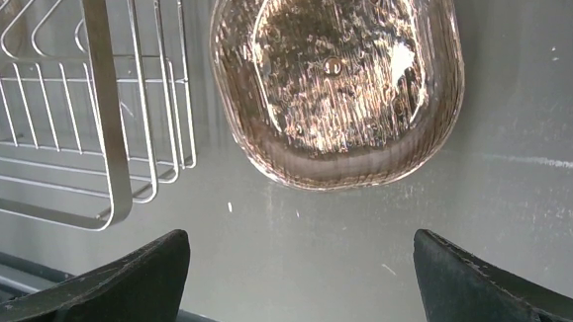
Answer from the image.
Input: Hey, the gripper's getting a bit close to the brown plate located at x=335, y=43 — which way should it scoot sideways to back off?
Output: left
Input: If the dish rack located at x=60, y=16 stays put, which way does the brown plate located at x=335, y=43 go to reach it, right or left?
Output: left
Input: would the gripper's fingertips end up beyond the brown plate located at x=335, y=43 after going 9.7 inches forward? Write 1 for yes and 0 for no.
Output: 1
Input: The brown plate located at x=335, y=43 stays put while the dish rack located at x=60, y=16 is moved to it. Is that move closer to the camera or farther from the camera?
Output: closer
